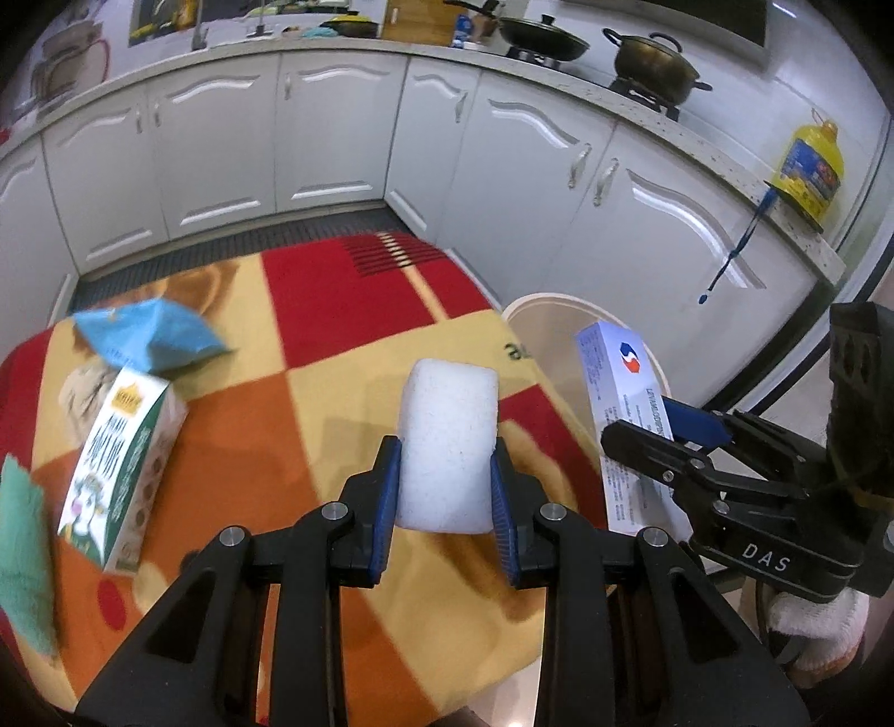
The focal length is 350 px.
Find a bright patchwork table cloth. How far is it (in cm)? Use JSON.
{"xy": [347, 291], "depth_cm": 28.6}
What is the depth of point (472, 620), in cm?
15.2
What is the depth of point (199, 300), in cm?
24.4
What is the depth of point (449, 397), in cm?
11.3
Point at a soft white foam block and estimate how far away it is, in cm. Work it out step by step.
Location: (448, 442)
Edge pixels: (442, 532), (450, 361)
Size in the image = √((450 − 442)² + (532 − 361)²) = 171 px
Real size ≈ 5.6 cm
Depth = focal length × real size / size in the image = 350 × 5.6 / 171 = 11.5 cm
